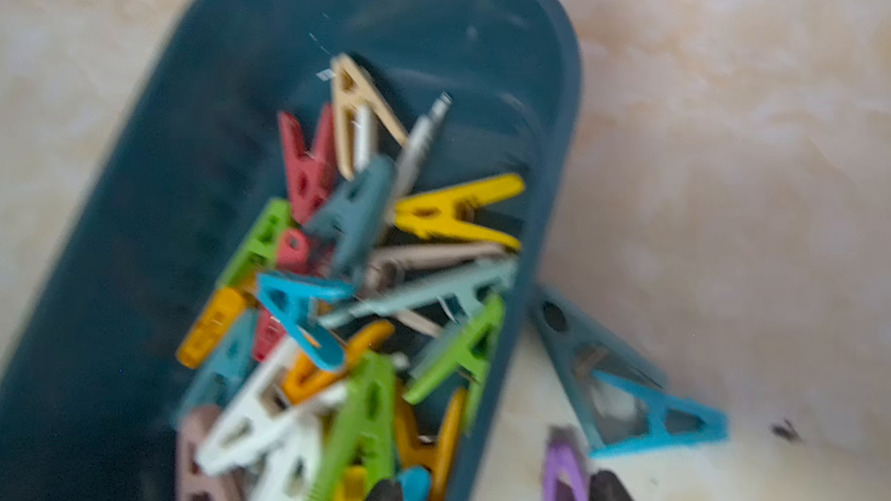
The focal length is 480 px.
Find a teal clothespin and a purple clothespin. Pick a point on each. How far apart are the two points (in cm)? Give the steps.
Teal clothespin: pixel (586, 349), depth ≈ 18.1 cm
Purple clothespin: pixel (562, 489), depth ≈ 17.3 cm
Offset across the image ≈ 4.6 cm
Depth offset = 18.1 - 17.3 = 0.8 cm
Straight-line distance = sqrt(offset across the image^2 + depth offset^2) = sqrt(4.6^2 + 0.8^2) = 4.7 cm
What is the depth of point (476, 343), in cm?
18.4
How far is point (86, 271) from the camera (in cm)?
17.4
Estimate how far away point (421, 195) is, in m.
0.217
